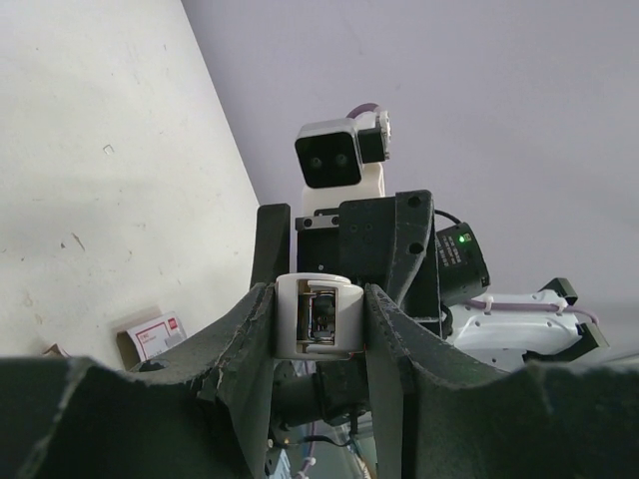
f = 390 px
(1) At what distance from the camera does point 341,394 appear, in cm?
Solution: roughly 48.2 centimeters
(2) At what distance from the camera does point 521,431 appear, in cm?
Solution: roughly 3.5 centimeters
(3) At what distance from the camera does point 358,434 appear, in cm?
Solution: roughly 52.0 centimeters
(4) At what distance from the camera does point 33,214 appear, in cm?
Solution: roughly 27.0 centimeters
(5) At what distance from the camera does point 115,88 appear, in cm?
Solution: roughly 42.1 centimeters
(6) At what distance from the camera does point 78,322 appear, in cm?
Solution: roughly 27.6 centimeters
